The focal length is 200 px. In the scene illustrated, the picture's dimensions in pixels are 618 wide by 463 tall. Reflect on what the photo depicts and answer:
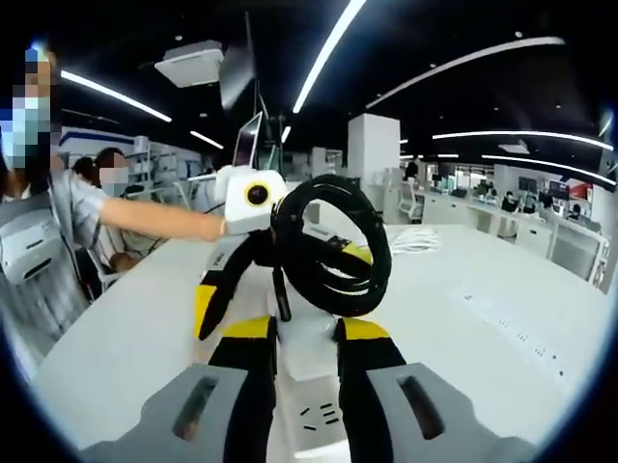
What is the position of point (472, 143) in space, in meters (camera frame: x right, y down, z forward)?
(4.143, -2.184, 3.503)

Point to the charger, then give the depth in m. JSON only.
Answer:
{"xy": [307, 332], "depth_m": 0.102}

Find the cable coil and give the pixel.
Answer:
(333, 256)

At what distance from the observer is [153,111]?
2.888 metres

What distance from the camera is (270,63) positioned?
2.439 metres

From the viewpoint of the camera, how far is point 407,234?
1.474 feet

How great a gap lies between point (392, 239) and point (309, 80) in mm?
3390

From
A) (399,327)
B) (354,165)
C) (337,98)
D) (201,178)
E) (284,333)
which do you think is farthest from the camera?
(354,165)

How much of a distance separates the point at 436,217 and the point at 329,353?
2.836 m

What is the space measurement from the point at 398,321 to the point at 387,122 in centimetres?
514.3

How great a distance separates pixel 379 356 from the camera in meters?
0.071

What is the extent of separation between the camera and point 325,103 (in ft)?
13.440

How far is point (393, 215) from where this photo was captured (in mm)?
3507

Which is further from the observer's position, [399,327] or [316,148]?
[316,148]

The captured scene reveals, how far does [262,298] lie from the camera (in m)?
0.280

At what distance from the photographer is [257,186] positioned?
206 millimetres

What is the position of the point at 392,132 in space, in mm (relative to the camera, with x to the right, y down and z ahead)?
(2053, -2359, 4220)

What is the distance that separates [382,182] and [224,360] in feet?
14.821

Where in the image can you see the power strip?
(314, 415)
